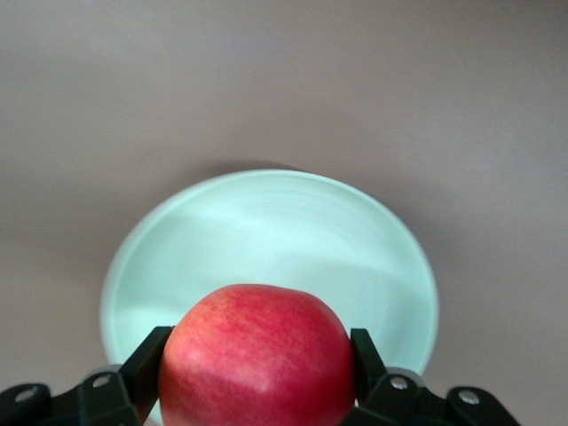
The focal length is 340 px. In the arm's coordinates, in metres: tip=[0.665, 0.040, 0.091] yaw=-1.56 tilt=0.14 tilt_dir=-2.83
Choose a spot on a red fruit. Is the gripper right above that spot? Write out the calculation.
Red fruit: at (259, 354)
Spot straight below the gripper: (264, 273)
Offset right in the image ≈ 0.000 m
Offset up in the image ≈ 0.024 m, ignoring height (the point only appears below the landing spot because of the viewpoint)
Image right, in the arm's axes = (cos(yaw), sin(yaw)) = (cos(-1.56), sin(-1.56)) = (0.011, -1.000)
Image up, in the arm's axes = (-sin(yaw), cos(yaw)) = (1.000, 0.011)
Move = offset right × image right + offset up × image up = 0.000 × (0.011, -1.000) + 0.024 × (1.000, 0.011) = (0.024, 0.000) m
New position = tip + move = (0.665, 0.040) + (0.024, 0.000) = (0.689, 0.040) m
Distance to move = √(0.024² + 0.000²) = 0.024 m
Lined up (within 0.02 m)? 0.024 ≥ 0.02, so no
